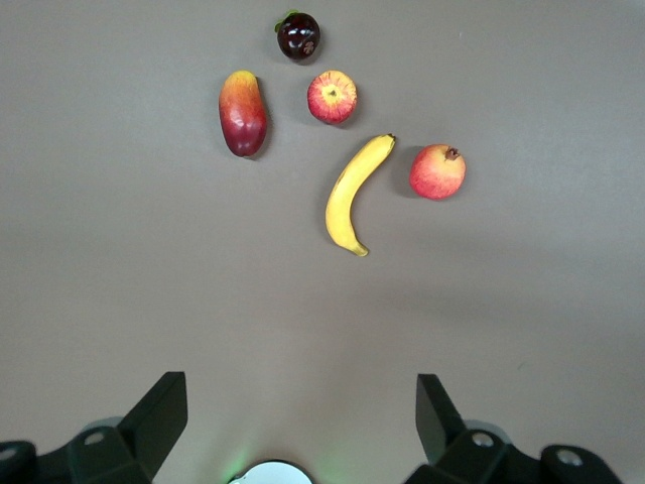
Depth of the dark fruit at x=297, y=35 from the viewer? The dark fruit at x=297, y=35 is at a depth of 0.535 m.
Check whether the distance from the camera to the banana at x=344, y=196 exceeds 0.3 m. Yep
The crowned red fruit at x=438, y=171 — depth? Along the camera's viewing axis, the crowned red fruit at x=438, y=171 is 0.538 m out.
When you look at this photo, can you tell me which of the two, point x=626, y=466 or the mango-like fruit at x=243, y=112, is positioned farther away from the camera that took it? Of point x=626, y=466 and the mango-like fruit at x=243, y=112, the more remote from the camera is point x=626, y=466.
